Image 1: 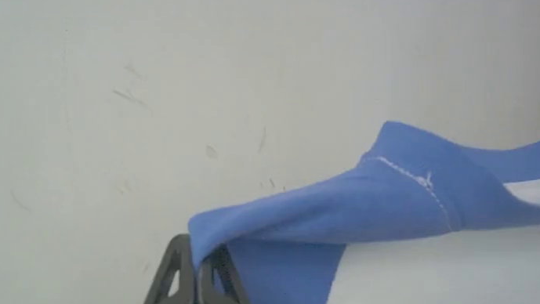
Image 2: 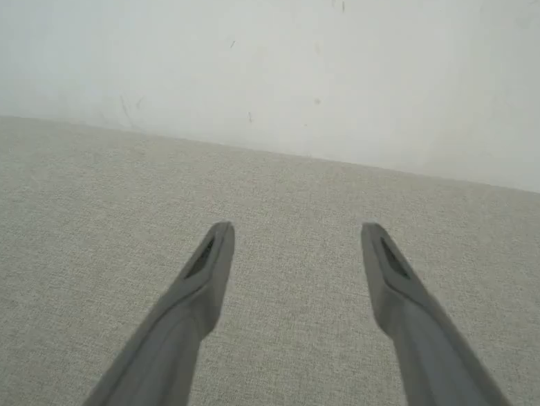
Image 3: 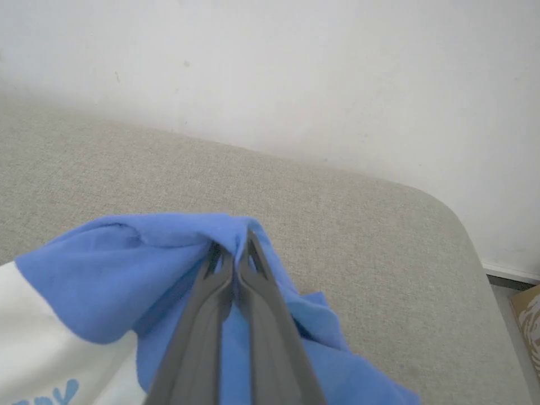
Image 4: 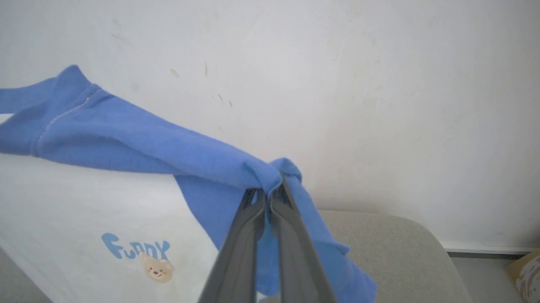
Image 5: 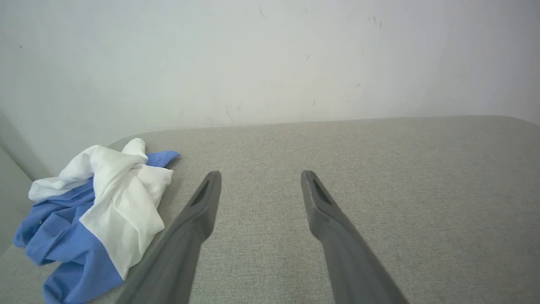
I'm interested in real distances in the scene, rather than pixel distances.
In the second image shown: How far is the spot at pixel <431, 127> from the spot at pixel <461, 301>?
That's roughly 15.0in.

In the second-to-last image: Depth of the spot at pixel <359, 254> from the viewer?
14.8in, roughly.

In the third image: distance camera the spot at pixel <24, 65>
Looks like 17.4in.

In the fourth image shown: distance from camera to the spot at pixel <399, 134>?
Roughly 17.3in.

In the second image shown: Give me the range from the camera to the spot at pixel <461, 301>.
Close to 11.3in.

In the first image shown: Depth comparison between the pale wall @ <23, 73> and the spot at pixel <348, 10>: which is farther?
I think the spot at pixel <348, 10>.

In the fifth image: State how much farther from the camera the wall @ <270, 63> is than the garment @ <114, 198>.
13.3in behind.

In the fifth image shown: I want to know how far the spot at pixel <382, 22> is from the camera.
It's roughly 20.5in from the lens.

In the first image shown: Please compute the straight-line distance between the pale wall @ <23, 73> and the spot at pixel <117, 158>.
I'd say 4.5in.

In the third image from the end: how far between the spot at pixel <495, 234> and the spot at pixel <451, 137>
Roughly 12.9in.

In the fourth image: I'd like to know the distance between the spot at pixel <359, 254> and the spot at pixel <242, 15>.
About 17.8in apart.

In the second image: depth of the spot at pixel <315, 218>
Close to 14.5in.

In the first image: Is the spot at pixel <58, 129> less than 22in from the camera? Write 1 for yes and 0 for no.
1

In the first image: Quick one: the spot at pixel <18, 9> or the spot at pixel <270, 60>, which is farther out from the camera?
I think the spot at pixel <270, 60>.

